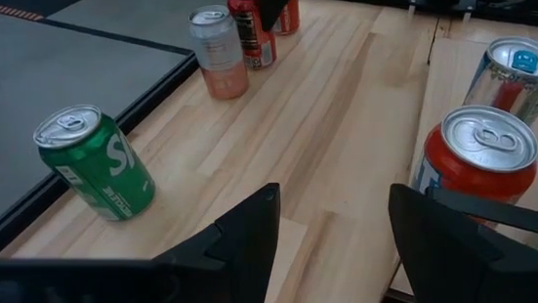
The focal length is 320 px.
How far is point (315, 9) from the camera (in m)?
0.685
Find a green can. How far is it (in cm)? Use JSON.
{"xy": [84, 147], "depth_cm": 27.2}
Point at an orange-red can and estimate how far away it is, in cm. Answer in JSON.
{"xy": [480, 146], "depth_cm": 18.6}
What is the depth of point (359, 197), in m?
0.359
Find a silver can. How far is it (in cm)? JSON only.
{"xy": [519, 72], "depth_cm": 21.4}
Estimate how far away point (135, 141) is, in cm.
43.5
